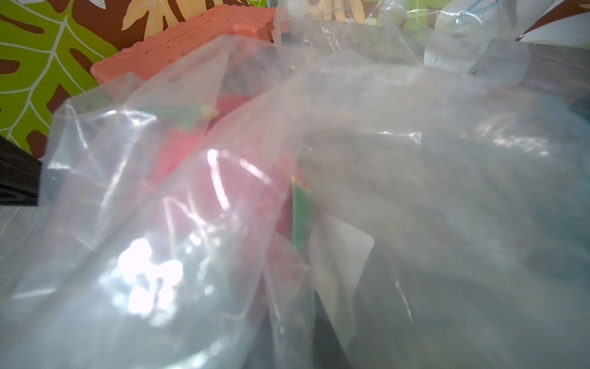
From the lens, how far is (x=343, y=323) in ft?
0.426

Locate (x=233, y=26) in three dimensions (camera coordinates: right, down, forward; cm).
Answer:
(-9.1, -22.1, 31.0)

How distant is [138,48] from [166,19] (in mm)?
97

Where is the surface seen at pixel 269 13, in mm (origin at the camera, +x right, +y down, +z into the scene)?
(-38, -248, 323)

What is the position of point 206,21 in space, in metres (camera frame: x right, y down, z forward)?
(-0.152, -0.263, 0.357)

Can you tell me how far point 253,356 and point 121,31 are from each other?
0.473 m

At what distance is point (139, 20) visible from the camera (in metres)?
0.345

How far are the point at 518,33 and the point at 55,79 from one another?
0.684 m

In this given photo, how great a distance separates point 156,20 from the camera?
36.3 cm

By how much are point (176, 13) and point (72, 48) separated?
0.561ft

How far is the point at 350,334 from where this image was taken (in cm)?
12.6

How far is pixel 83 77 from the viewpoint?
0.323m

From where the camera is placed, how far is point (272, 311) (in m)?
0.125

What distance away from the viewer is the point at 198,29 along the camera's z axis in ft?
1.100

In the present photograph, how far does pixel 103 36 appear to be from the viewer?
0.322 metres

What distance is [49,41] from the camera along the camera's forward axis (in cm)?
28.3
